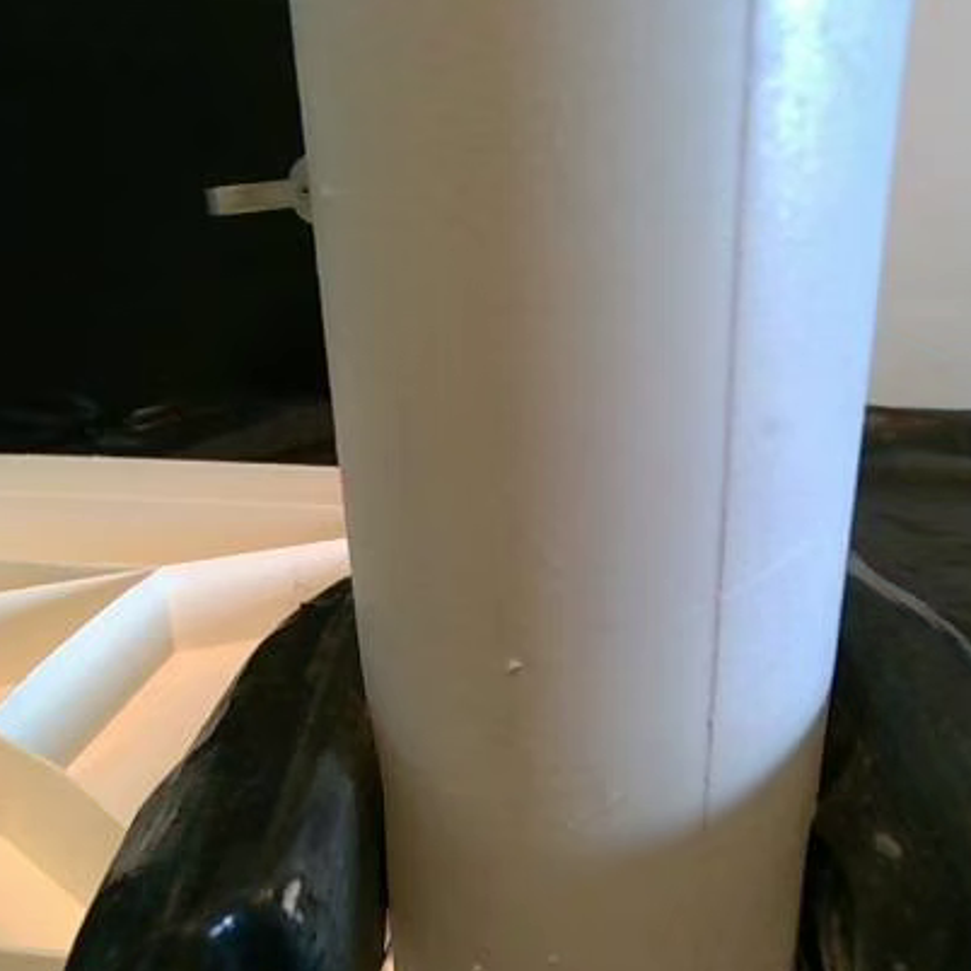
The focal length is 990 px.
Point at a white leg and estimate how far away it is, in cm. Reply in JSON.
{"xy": [590, 474], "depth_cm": 5.7}
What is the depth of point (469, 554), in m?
0.06
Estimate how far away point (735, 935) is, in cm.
7.1
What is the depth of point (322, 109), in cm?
6.0
